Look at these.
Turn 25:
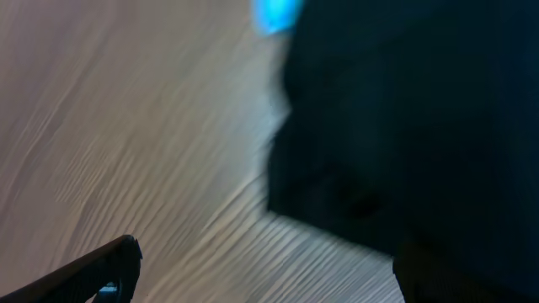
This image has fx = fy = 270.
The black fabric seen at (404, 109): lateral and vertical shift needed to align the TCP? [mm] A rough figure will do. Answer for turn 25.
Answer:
right by 85 mm / up by 24 mm
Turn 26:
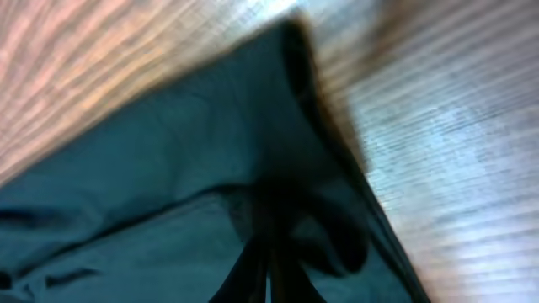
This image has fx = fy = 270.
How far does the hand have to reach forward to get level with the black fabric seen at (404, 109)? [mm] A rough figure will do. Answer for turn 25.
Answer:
93 mm
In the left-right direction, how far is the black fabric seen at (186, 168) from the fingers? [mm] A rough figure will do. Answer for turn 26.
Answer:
left by 40 mm
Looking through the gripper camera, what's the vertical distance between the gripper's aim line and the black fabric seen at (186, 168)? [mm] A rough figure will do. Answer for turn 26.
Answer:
up by 6 mm
